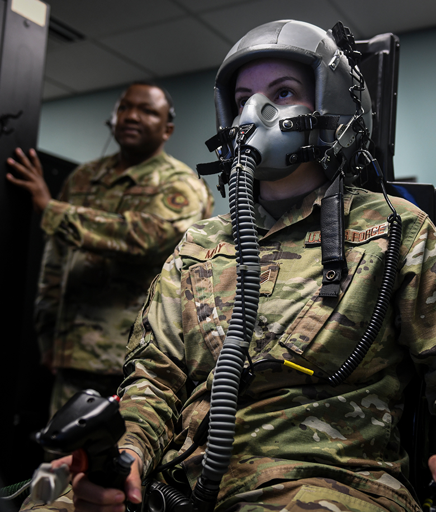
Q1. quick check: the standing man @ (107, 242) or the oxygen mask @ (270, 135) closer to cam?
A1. The oxygen mask

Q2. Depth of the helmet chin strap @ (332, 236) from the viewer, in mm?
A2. About 1240 mm

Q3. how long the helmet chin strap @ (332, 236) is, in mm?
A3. About 218 mm

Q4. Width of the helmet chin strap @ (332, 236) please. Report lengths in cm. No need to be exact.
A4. About 3 cm

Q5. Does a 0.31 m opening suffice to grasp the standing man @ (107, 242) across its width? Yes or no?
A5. No

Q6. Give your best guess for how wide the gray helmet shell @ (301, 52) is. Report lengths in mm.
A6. About 246 mm

